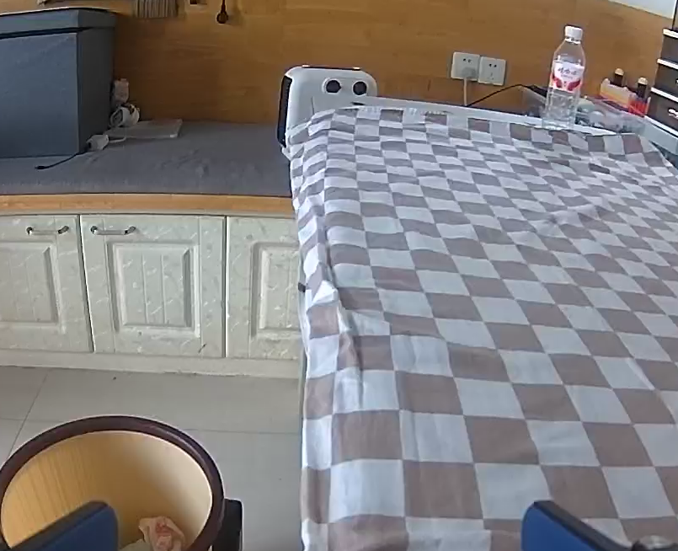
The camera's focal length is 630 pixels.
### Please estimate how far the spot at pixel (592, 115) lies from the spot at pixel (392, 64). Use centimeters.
approx 60.2 cm

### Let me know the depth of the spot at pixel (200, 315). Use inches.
Close to 59.0 in.

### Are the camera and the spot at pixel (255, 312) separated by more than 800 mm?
Yes.

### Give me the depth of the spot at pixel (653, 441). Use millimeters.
Close to 342 mm.

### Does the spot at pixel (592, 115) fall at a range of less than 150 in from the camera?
Yes.

